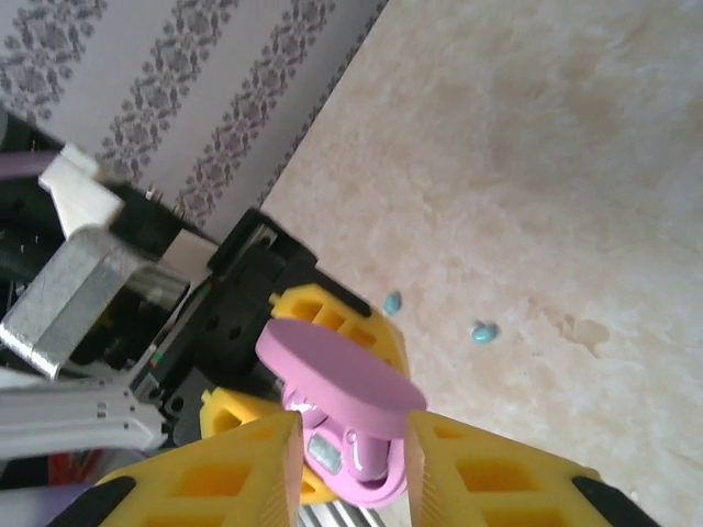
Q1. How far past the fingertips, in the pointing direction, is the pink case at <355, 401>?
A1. 1.7 cm

